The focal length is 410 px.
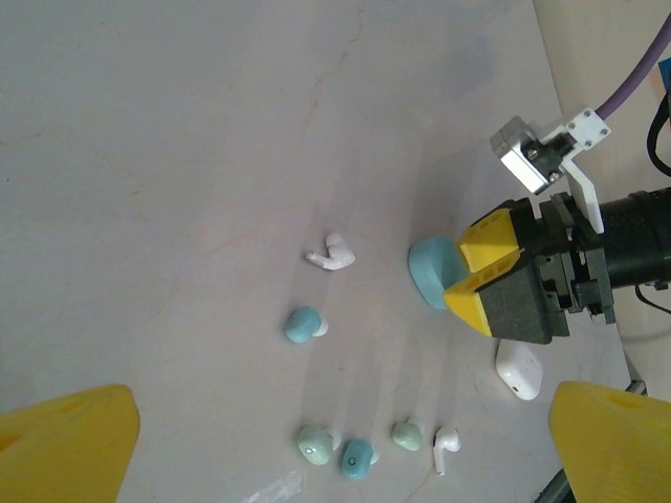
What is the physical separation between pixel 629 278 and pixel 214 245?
0.808 ft

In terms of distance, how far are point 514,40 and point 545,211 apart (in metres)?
0.43

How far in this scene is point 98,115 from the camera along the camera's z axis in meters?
0.19

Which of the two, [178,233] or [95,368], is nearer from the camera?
[95,368]

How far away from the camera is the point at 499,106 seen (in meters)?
0.50

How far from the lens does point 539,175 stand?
24.4 cm

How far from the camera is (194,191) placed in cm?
21.1

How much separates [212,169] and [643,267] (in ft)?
0.84

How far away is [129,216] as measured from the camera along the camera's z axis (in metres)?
0.19

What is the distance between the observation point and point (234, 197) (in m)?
0.23

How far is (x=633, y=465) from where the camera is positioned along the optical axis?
0.07m

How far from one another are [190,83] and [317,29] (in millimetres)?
126

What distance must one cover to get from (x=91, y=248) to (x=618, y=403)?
7.36 inches

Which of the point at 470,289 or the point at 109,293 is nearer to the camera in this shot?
the point at 109,293

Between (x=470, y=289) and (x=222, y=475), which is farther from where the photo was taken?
(x=470, y=289)

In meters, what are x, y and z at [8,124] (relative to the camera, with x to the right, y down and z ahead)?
(-0.131, -0.051, 0.163)

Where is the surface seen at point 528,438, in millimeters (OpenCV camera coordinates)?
(181, 176, 384)

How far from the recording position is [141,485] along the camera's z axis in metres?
0.17

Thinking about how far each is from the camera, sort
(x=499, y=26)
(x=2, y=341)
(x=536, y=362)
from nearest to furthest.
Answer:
(x=2, y=341) → (x=536, y=362) → (x=499, y=26)

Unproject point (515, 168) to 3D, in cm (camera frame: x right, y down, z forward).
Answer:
(10.8, -5.0, 24.7)

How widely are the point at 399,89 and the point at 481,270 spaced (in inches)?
7.18

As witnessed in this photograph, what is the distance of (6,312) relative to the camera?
0.15 meters

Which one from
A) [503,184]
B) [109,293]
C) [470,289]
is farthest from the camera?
[503,184]
